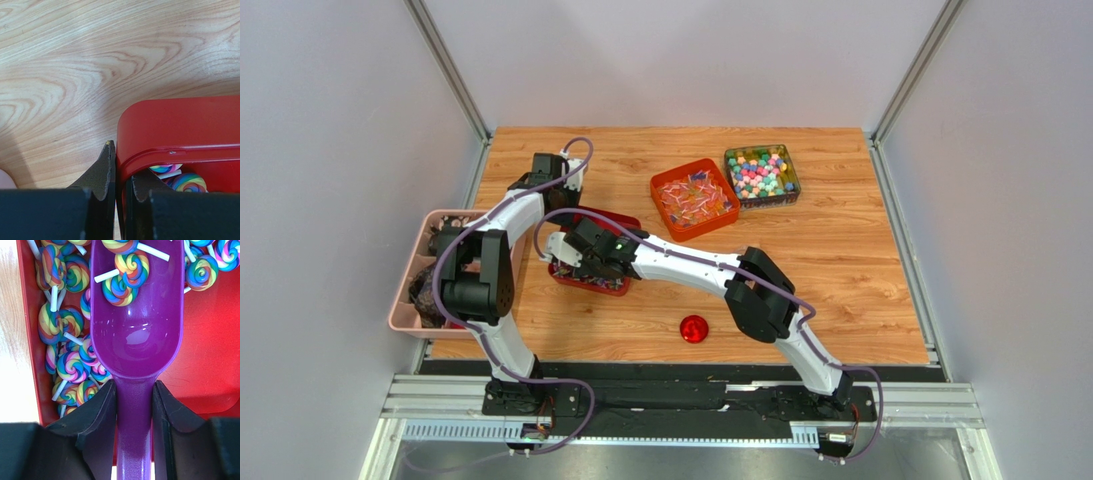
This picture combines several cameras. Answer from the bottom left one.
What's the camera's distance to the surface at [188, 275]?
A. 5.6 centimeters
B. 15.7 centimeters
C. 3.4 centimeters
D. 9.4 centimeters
B.
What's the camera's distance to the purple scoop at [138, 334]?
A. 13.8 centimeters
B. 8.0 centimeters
A.
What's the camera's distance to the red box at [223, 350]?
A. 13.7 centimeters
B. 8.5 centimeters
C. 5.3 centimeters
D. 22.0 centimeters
D.
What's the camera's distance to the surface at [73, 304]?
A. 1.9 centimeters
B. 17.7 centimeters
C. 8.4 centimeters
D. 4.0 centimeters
B.
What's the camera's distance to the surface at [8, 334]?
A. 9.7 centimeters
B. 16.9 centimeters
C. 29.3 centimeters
B.
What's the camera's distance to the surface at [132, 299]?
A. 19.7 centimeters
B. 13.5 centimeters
B.
